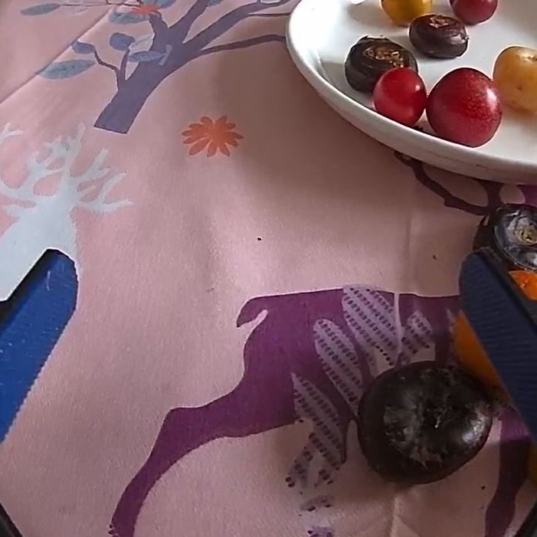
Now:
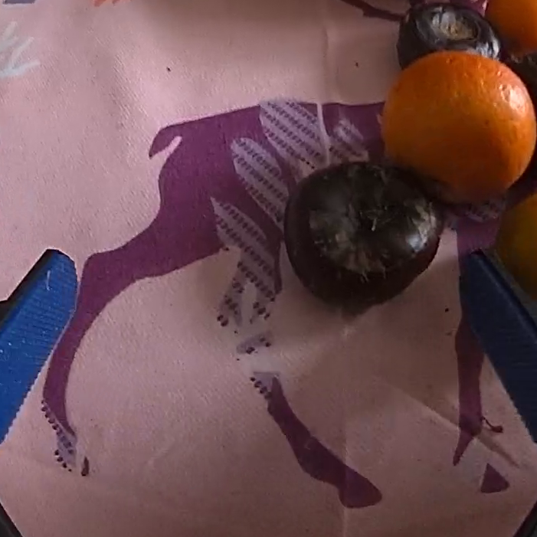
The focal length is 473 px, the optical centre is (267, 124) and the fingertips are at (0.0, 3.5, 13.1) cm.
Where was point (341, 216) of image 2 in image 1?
[411, 412]
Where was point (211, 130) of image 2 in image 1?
[297, 308]
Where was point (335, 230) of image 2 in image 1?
[404, 425]
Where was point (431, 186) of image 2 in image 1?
[491, 391]
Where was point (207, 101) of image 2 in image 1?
[295, 277]
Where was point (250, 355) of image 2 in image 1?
[311, 512]
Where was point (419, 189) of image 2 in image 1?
[481, 393]
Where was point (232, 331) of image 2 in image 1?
[298, 491]
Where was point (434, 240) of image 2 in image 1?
[485, 436]
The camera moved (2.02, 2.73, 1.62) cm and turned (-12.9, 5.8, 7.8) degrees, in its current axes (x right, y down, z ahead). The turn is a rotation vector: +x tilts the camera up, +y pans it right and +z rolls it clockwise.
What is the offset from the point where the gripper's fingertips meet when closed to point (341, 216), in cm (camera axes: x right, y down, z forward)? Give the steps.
Same point in image 1: (411, 412)
Lens distortion: too large to triangulate
Depth by eye ≈ 11.8 cm
Right of the camera = (x - centre x) × depth / focal length = (341 - 267) × 11.8 / 473 = 1.8 cm
Down from the camera = (y - centre y) × depth / focal length = (216 - 124) × 11.8 / 473 = 2.3 cm
Offset = (right, down, depth) - fingertips = (1.8, 2.3, 11.8) - (0.0, 3.5, 13.1) = (1.8, -1.2, -1.3) cm
Would closing now pinch that exact spot? maybe
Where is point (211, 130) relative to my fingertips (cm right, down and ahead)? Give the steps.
Same point in image 1: (297, 308)
Lens distortion: too large to triangulate
Depth by eye ≈ 16.7 cm
Right of the camera = (x - centre x) × depth / focal length = (211 - 267) × 16.7 / 473 = -2.0 cm
Down from the camera = (y - centre y) × depth / focal length = (130 - 124) × 16.7 / 473 = 0.2 cm
Offset = (right, down, depth) - fingertips = (-2.0, 0.2, 16.7) - (0.0, 3.5, 13.1) = (-2.0, -3.3, 3.6) cm
Would closing now pinch that exact spot? no
